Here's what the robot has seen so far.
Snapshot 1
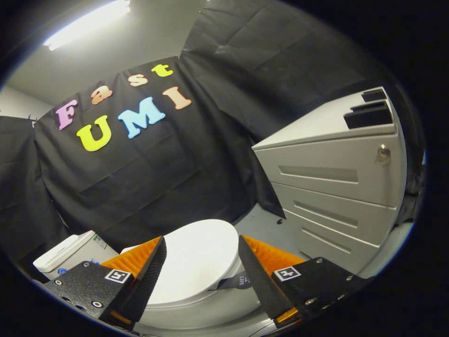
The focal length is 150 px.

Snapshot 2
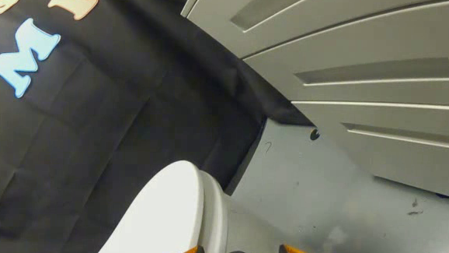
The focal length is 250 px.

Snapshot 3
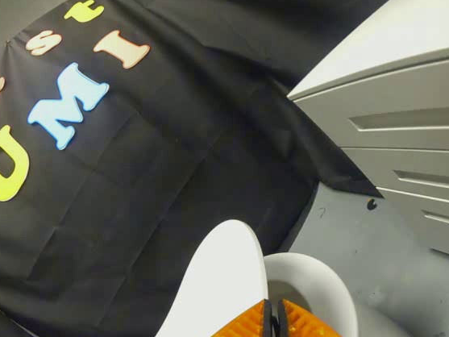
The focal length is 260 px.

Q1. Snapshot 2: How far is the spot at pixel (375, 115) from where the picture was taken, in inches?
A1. ~10.1 inches

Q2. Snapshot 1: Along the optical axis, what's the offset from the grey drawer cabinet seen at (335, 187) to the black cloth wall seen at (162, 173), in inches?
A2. ~33.1 inches

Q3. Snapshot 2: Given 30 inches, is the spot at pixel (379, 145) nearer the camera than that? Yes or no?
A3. yes

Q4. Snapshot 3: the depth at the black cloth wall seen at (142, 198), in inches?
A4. ~40.3 inches

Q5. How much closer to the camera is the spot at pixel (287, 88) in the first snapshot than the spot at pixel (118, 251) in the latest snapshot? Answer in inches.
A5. 9.1 inches

